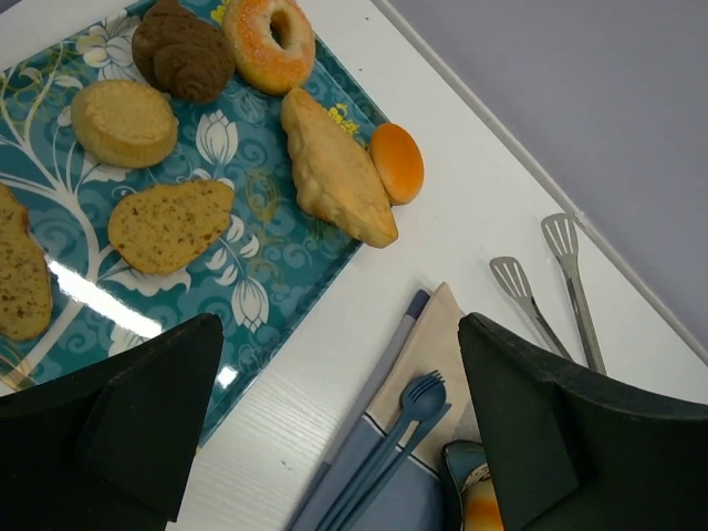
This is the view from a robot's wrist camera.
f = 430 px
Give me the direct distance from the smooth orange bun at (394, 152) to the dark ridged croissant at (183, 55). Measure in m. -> Around 0.190 m
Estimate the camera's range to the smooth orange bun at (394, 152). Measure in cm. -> Around 40.0 cm
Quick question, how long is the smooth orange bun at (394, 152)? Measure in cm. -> Around 7.6 cm
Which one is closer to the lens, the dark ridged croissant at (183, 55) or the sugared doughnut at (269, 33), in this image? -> The dark ridged croissant
